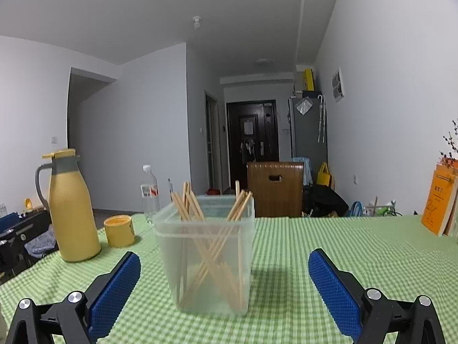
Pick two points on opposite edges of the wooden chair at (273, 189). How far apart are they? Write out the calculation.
True size ≈ 37.3 cm
Opposite edges: (248, 189), (302, 189)
Apparent size = 302 − 248 = 54 px
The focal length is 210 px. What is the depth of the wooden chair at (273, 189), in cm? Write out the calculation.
Depth = focal length × true size ÷ apparent size = 210 × 37.3 ÷ 54 = 145.1 cm
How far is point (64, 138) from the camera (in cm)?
214.3
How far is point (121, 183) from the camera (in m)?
3.277
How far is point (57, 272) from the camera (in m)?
0.388
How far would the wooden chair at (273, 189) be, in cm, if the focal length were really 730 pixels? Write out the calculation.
Depth = focal length × true size ÷ apparent size = 730 × 37.3 ÷ 54 = 504.2 cm
